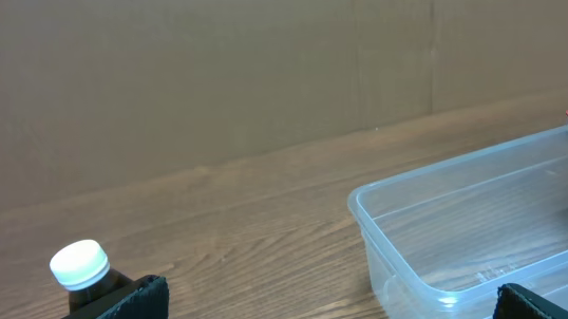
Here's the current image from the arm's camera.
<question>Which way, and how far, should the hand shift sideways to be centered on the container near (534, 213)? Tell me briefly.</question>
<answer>For the container near (534, 213): 218 mm to the right.</answer>
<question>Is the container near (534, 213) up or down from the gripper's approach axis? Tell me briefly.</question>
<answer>Move down.</answer>
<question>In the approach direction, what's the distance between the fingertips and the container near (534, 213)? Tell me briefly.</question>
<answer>I'd say 240 mm.</answer>
